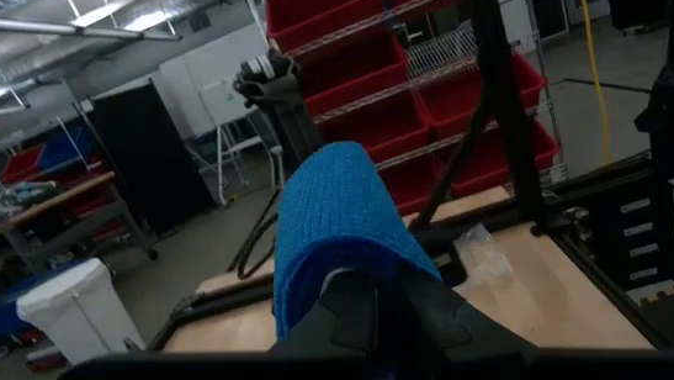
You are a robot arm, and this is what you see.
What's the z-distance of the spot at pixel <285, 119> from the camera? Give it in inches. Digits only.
21.0
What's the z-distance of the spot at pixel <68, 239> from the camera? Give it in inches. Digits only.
129.6
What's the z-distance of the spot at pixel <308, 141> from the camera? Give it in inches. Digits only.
21.0
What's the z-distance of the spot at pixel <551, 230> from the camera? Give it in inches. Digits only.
24.7
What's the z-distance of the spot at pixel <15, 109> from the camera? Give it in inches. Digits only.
197.4
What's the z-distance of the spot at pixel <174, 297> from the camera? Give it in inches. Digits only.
112.8
